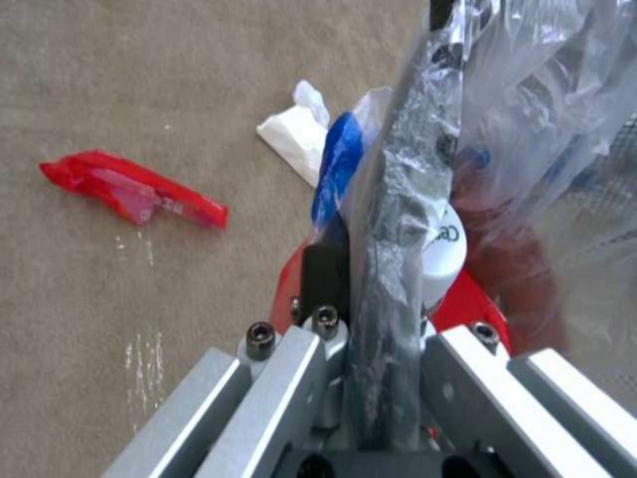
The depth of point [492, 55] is 5.5 in.
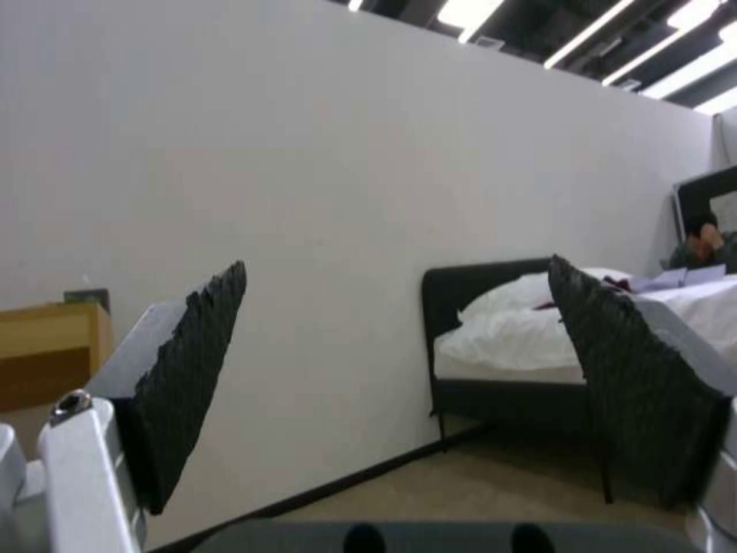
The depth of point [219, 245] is 68.9 in.
